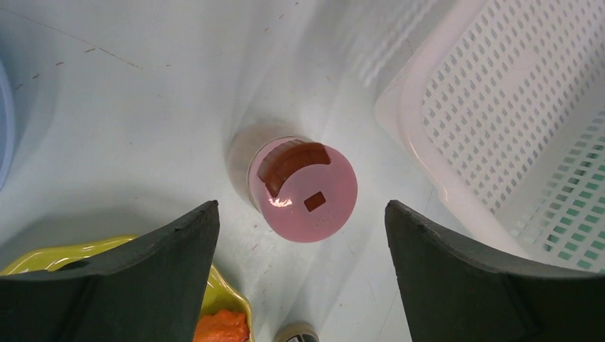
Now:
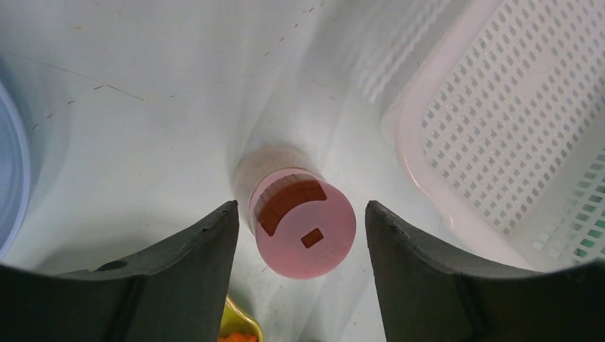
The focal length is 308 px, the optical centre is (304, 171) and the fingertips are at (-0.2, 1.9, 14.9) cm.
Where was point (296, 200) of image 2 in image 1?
[300, 163]
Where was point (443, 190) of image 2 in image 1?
[439, 163]
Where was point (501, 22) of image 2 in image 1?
[490, 17]
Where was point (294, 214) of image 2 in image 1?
[297, 176]
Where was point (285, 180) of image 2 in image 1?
[289, 143]
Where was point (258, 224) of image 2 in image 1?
[262, 184]
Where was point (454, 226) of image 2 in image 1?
[447, 199]
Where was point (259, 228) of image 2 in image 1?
[263, 189]
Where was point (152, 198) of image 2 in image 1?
[142, 170]
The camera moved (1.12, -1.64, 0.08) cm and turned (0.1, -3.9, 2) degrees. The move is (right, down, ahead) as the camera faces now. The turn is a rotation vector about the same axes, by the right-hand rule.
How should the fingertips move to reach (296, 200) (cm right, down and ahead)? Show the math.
Match in image 1: (300, 163)
Lens distortion: small
With the camera's turn undone = (300, 163) rotated by (-0.1, 3.9, -2) degrees = (321, 163)
Shift in y = 163 − 200 = -37 px
Pixels from centre = 163 − 171 = -8 px
Depth = (focal length × move down − pixels from centre × move ahead) / shift = (308 × (-1.64) − (-8) × 0.08) / (-37) = (-505.12 − (-0.64)) / (-37) = -504.48 / (-37) = 13.6 cm
Right of the camera = (x − centre x) × depth / focal length = (296 − 304) × 13.6 / 308 = -0.4 cm
Down from the camera = (y − centre y) × depth / focal length = (200 − 171) × 13.6 / 308 = 1.3 cm
Offset = (right, down, depth) − fingertips = (-0.4, 1.3, 13.6) − (-0.2, 1.9, 14.9) = (-0.2, -0.6, -1.3) cm
Between the fingers? maybe
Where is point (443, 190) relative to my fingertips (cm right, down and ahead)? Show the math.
Match in image 1: (439, 163)
Lens distortion: small
With the camera's turn undone = (439, 163) rotated by (-0.1, 3.9, -2) degrees = (464, 158)
Shift in y = 158 − 190 = -32 px
Pixels from centre = 158 − 171 = -13 px
Depth = (focal length × move down − pixels from centre × move ahead) / shift = (308 × (-1.64) − (-13) × 0.08) / (-32) = (-505.12 − (-1.04)) / (-32) = -504.08 / (-32) = 15.8 cm
Right of the camera = (x − centre x) × depth / focal length = (443 − 304) × 15.8 / 308 = 7.1 cm
Down from the camera = (y − centre y) × depth / focal length = (190 − 171) × 15.8 / 308 = 1.0 cm
Offset = (right, down, depth) − fingertips = (7.1, 1.0, 15.8) − (-0.2, 1.9, 14.9) = (7.3, -0.9, 0.9) cm
Between the fingers? no
